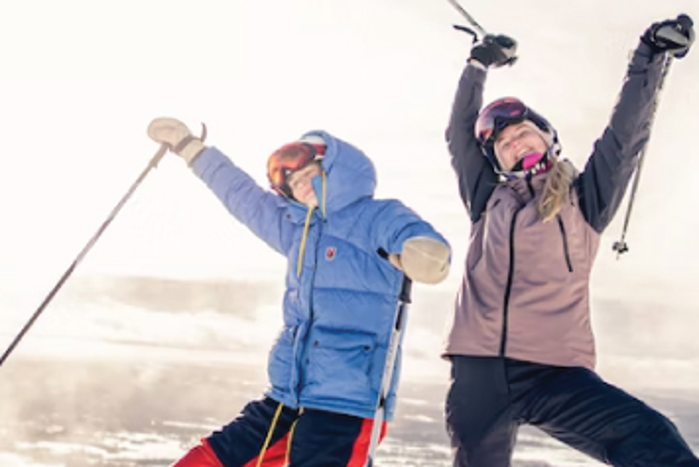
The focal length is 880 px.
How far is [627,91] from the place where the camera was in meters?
3.97

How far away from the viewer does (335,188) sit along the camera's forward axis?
15.2 ft

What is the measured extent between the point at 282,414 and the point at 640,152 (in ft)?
7.09

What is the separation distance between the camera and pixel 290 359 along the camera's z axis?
4.47m

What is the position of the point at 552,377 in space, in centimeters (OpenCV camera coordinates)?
(89, 63, 385)

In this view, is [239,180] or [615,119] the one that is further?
[239,180]

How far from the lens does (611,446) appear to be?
3.61m

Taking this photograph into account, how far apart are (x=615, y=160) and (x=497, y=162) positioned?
609 mm

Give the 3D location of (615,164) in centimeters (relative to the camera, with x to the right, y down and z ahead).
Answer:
(120, -31, 402)

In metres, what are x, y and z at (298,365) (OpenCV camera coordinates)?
(-0.26, 0.66, 4.40)

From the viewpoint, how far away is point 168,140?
5320 millimetres

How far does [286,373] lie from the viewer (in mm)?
4465

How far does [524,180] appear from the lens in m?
4.26

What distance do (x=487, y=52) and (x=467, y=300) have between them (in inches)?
51.3

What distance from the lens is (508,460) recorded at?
12.9ft

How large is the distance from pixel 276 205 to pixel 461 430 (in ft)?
5.57

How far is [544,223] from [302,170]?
4.52 feet

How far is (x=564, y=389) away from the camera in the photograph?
377 cm

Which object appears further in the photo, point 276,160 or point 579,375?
point 276,160

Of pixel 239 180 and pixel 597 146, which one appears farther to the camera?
pixel 239 180

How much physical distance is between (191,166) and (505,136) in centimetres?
192
